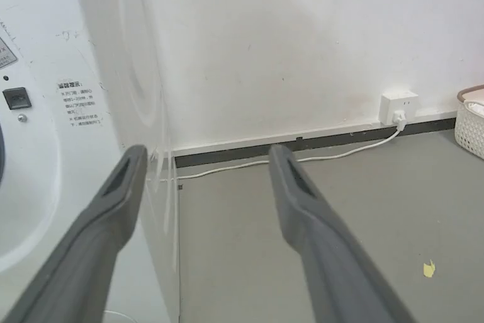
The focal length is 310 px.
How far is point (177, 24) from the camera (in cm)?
80.8
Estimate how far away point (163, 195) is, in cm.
58.5
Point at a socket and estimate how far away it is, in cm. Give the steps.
Location: (401, 99)
Endpoints: (380, 107), (418, 107)
Apparent size = 418 − 380 = 38 px
Real size ≈ 11.6 cm
Distance = focal length × real size / apparent size = 310 × 11.6 / 38 = 94.6 cm
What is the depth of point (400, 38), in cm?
86.3
